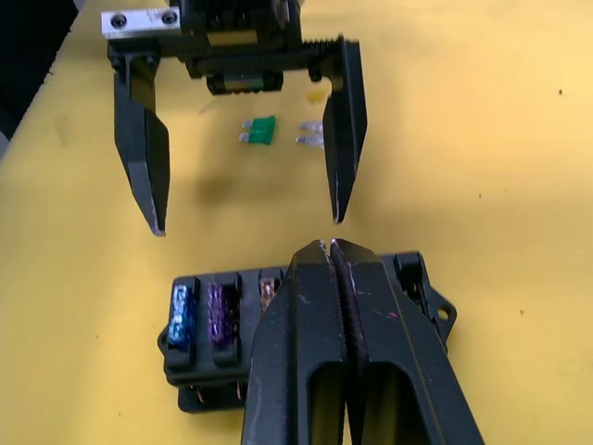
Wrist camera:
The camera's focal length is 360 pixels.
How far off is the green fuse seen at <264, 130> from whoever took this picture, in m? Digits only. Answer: 0.196
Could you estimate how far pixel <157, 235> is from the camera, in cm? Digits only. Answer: 14.8
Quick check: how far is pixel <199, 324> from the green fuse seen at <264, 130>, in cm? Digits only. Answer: 11.1
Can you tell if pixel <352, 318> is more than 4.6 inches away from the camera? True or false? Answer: false
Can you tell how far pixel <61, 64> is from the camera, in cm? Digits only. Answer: 24.7
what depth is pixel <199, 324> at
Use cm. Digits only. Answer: 12.6
